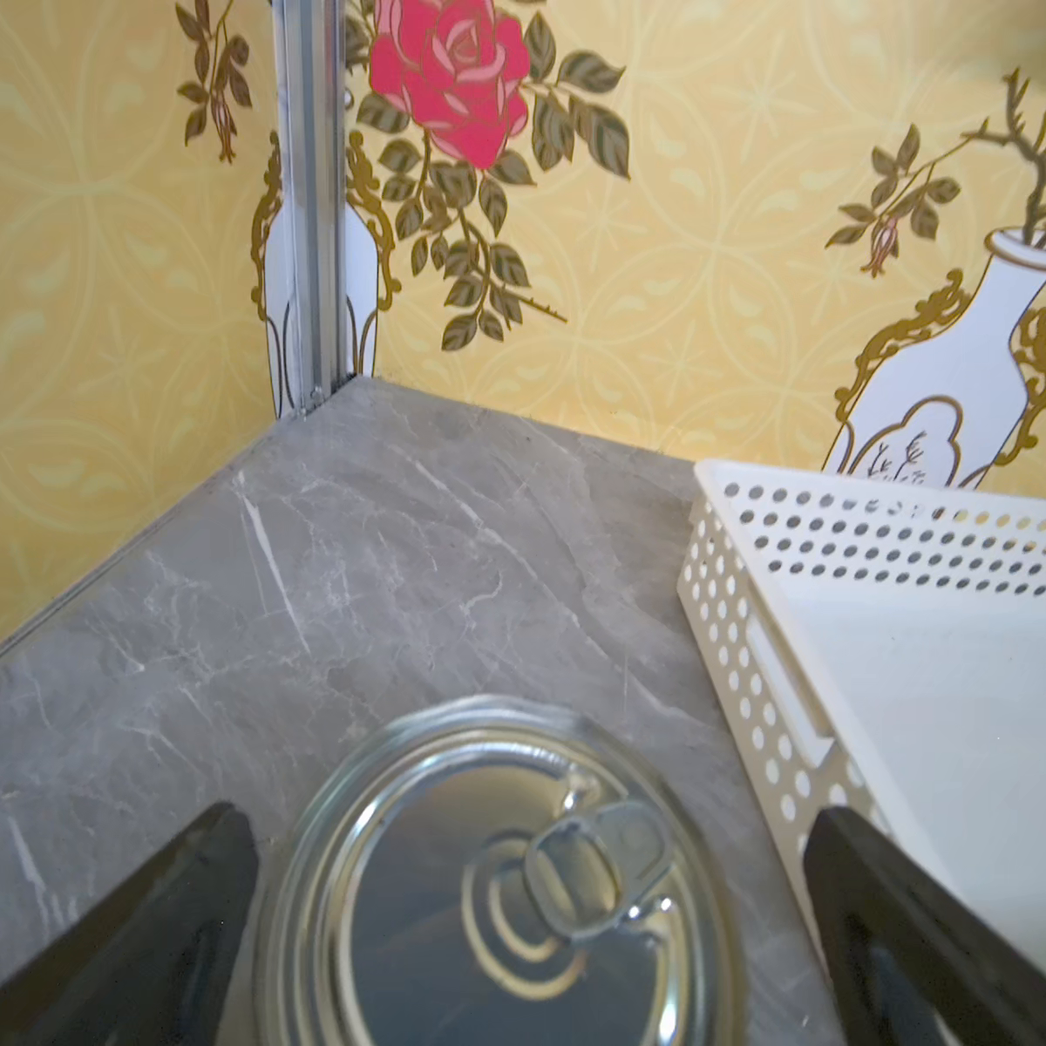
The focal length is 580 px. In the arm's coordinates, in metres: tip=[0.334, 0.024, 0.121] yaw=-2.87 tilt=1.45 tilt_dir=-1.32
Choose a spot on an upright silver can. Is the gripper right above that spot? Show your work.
Upright silver can: pixel (493, 916)
Spot straight below the gripper: (502, 906)
Error right in the image ≈ -0.001 m
Error up in the image ≈ -0.002 m
Image right, in the arm's axes = (cos(yaw), sin(yaw)) = (cos(-2.87), sin(-2.87)) = (-0.963, -0.268)
Image up, in the arm's axes = (-sin(yaw), cos(yaw)) = (0.268, -0.963)
Move = error right × image right + error up × image up = -0.001 × (-0.963, -0.268) + (-0.002) × (0.268, -0.963) = (0.000, 0.002) m
Target = tip + move = (0.334, 0.024) + (0.000, 0.002) = (0.334, 0.026) m
Distance to move = √(0.000² + 0.002²) = 0.002 m
Lined up (within 0.02 m)? 0.002 < 0.02, so yes
